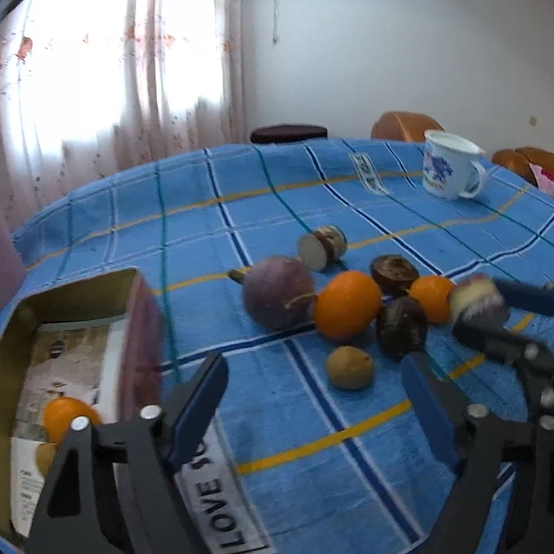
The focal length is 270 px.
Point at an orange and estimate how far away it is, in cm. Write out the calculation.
Location: (350, 300)
Opposite edges: (321, 332), (372, 279)
Apparent size = √((372 - 321)² + (332 - 279)²) = 74 px
True size ≈ 4.6 cm
Depth = focal length · true size / apparent size = 270 · 4.6 / 74 = 16.8 cm
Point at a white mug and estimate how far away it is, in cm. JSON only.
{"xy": [454, 173], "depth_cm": 36.0}
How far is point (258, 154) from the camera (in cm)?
36.4
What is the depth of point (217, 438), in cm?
12.4
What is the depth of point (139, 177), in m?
0.316
